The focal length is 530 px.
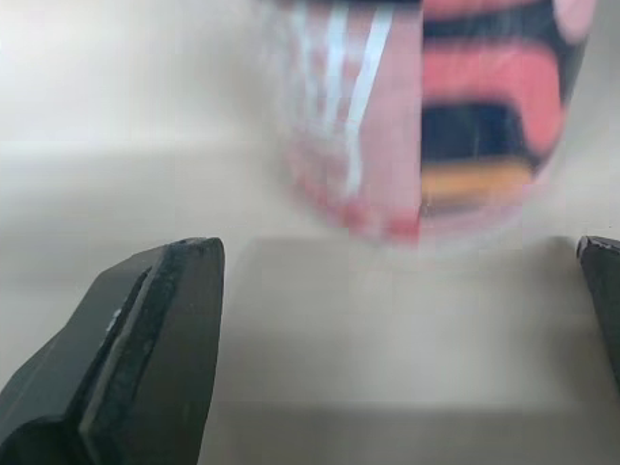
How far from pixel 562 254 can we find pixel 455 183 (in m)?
0.029

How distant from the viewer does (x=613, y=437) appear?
83 mm

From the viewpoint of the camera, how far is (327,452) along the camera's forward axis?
88 mm

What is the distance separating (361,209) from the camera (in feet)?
0.333

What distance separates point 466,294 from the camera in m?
0.101

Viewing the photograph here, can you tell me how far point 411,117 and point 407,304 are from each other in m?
0.038

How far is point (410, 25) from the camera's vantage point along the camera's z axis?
7.0 centimetres

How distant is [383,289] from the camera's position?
0.104 m

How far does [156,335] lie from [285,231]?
0.163 feet

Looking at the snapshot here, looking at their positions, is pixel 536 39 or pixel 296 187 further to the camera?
pixel 296 187

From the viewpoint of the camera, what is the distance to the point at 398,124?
83 mm

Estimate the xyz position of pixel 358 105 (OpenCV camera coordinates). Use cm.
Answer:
(0.8, -2.0, 8.2)

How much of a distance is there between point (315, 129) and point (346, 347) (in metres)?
0.040

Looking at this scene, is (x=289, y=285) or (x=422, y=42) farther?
(x=289, y=285)

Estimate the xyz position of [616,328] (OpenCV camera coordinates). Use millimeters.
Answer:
(49, 16, 82)

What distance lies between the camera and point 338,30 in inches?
2.91

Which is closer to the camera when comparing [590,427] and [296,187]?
[590,427]

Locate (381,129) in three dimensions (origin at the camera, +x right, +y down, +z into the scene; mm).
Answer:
(12, -17, 84)

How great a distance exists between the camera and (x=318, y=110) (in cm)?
8.7

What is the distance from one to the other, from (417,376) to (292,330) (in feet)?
0.081

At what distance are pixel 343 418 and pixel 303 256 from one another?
0.034 metres
